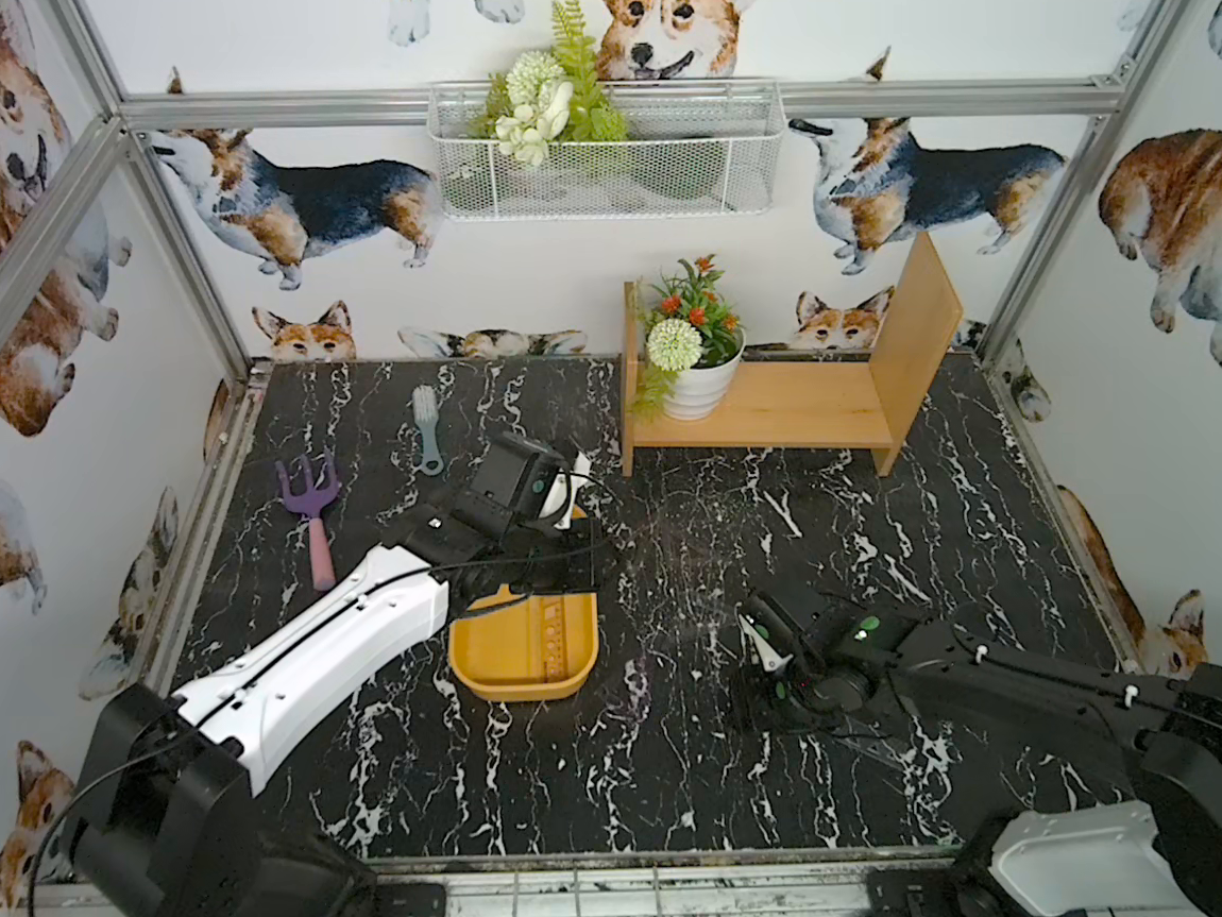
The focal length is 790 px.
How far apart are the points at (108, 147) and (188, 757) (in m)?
0.763
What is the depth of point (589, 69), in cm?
80.4
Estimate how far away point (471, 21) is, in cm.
88.6
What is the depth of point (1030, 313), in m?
1.187
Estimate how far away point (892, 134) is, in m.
1.012
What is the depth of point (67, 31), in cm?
84.9
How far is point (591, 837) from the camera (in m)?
0.811
